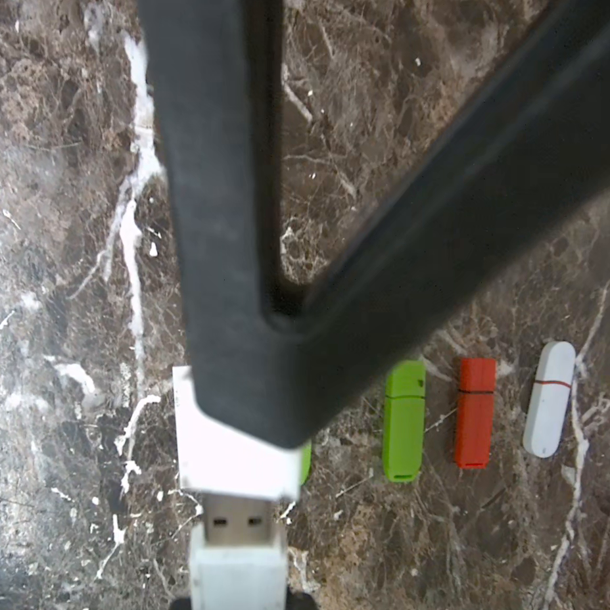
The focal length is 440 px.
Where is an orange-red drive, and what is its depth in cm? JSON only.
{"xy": [477, 379], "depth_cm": 23.2}
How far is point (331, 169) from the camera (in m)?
0.218
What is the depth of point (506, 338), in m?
0.242
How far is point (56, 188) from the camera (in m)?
0.199
